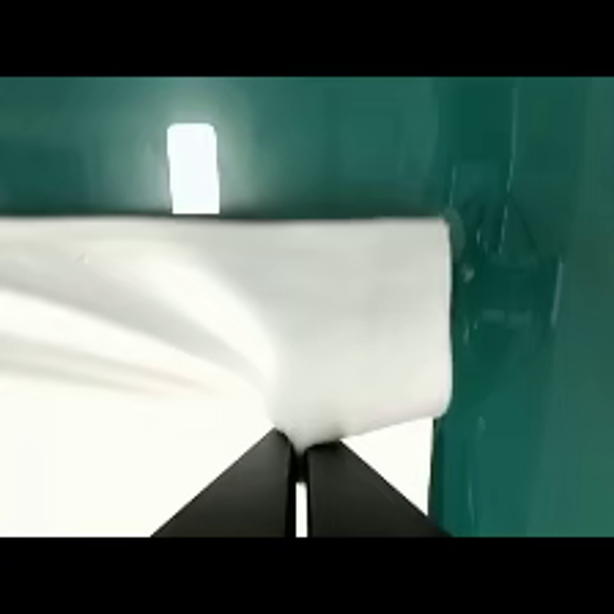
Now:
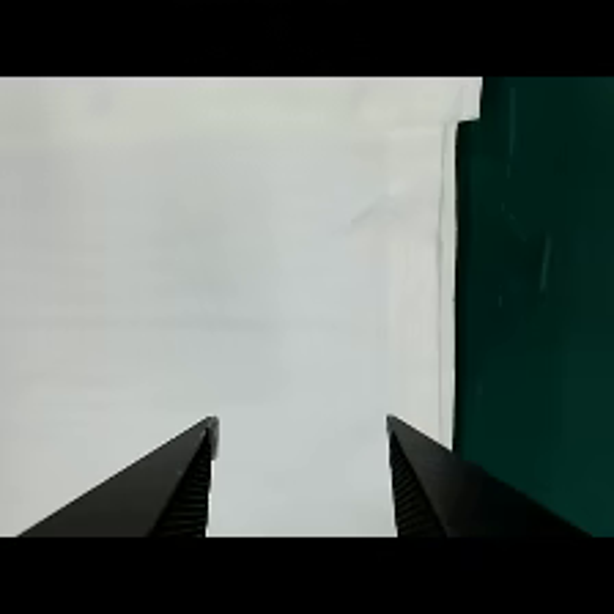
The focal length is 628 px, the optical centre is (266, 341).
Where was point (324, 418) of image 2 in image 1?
out of view
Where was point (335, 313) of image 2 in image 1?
out of view
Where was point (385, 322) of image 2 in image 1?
out of view
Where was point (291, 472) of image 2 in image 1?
out of view
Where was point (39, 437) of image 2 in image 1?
out of view
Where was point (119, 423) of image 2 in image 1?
out of view
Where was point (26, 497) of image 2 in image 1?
out of view
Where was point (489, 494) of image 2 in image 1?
on the gripper
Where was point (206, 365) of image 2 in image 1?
out of view
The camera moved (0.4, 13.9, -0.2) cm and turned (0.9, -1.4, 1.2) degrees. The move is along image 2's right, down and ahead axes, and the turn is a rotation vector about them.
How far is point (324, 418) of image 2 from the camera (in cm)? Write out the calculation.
Same point in image 1: out of view, so can't triangulate
Depth ~ 29.9 cm
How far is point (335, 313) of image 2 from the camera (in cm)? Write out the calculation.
Same point in image 1: out of view, so can't triangulate
Depth ~ 28.2 cm
